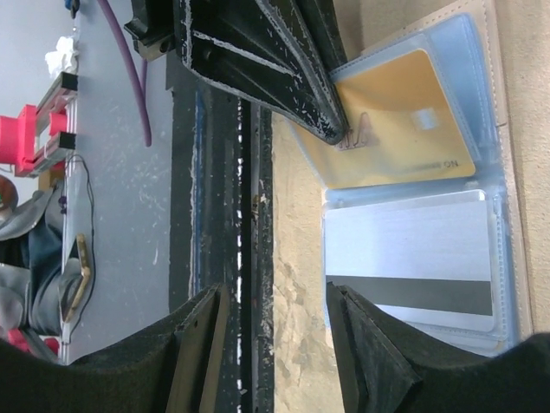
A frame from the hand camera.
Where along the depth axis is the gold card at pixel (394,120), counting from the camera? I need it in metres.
0.154m.
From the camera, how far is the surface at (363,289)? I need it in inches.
7.3in.
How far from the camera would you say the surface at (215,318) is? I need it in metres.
0.119m.
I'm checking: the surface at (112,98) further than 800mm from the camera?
No.
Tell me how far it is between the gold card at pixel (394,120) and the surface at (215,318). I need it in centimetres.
10.4cm.
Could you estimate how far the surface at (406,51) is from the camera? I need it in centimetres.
13.8cm.
